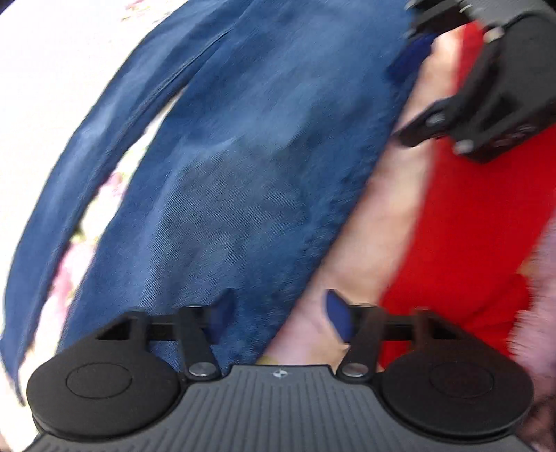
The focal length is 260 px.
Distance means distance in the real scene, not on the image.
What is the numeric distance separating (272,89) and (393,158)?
11.4 cm

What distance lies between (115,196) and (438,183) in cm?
28.3

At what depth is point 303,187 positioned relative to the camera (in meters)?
0.170

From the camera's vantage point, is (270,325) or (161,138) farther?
(161,138)

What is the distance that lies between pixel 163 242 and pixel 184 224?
0.019 m

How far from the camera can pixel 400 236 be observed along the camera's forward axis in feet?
0.522

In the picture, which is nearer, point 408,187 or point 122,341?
point 122,341

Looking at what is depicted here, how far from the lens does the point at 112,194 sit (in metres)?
0.227

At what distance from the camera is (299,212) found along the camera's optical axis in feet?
0.553

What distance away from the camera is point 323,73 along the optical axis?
188 millimetres

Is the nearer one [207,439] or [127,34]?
[207,439]

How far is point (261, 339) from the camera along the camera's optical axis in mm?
157

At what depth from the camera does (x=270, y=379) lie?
0.186ft

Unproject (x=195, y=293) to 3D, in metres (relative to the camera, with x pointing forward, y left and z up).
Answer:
(0.165, 0.056, -0.041)

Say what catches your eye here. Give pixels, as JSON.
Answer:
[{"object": "red cloth", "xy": [469, 226]}]

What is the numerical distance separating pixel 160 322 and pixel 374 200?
0.143 meters

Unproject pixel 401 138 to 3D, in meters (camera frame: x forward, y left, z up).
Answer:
(0.149, -0.081, 0.062)

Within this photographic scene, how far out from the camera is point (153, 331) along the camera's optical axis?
8.5 centimetres
